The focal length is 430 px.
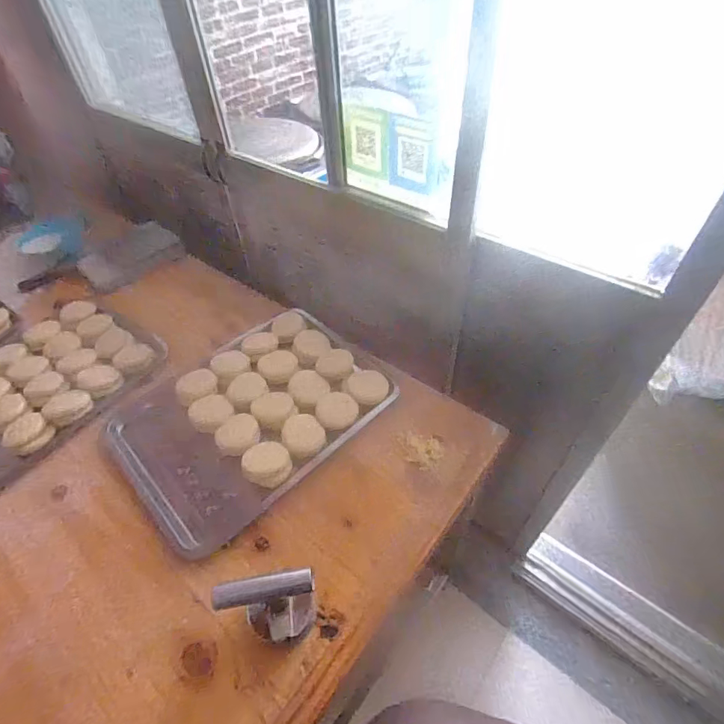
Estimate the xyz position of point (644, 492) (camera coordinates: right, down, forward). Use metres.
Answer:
(1.229, 0.568, 1.858)

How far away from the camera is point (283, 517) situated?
0.614 meters

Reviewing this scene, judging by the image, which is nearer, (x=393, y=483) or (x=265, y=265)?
(x=393, y=483)

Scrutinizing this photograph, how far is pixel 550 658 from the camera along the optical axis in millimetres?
1138

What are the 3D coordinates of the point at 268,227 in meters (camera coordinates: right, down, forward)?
(-0.230, -0.328, 1.044)

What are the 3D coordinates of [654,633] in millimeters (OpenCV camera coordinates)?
(775, 719, 1133)

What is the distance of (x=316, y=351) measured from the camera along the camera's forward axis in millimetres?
812

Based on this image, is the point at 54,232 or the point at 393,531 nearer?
the point at 393,531

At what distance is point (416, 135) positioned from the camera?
692mm

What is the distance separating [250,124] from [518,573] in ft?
7.077

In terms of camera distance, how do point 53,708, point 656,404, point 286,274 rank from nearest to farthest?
point 53,708 < point 286,274 < point 656,404

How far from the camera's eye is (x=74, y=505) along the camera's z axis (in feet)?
2.067

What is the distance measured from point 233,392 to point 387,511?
339 mm

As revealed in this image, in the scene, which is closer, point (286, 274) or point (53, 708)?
point (53, 708)

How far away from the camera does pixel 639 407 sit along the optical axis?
1.772 metres

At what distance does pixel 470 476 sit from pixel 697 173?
480 mm

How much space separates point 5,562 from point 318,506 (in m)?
0.430

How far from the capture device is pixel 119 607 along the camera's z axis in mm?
539

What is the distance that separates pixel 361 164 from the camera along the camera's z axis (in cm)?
77.6

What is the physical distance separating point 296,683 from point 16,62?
1.660 metres

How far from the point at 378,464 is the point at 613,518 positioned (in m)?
1.128

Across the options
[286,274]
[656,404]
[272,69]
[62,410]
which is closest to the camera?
[62,410]

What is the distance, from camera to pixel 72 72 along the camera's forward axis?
1.152m
